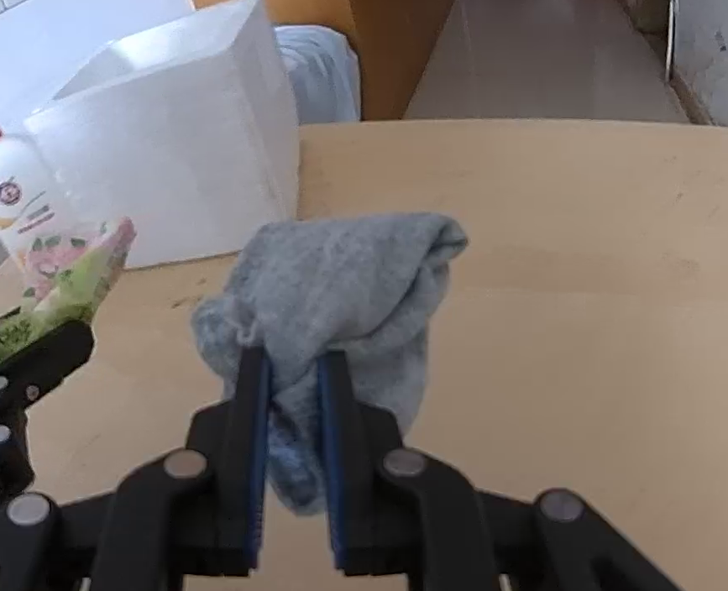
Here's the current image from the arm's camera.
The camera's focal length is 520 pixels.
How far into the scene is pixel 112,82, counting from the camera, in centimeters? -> Around 28.8 cm.
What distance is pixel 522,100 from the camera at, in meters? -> Around 1.969 m.
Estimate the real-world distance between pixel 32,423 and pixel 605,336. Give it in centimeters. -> Around 37.2 cm.
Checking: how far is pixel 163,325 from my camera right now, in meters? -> Around 0.348 m.
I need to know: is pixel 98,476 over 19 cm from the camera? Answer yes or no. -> Yes.
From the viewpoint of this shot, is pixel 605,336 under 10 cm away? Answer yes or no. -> No.
